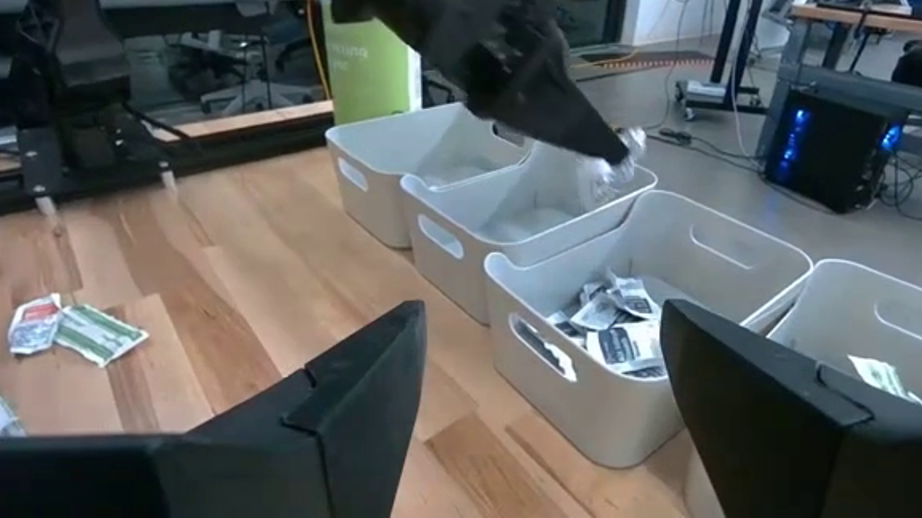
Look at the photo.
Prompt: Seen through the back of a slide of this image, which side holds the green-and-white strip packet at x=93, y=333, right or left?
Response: Right

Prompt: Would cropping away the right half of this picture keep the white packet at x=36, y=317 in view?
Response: Yes

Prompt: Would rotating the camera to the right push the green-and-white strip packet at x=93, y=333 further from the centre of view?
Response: Yes

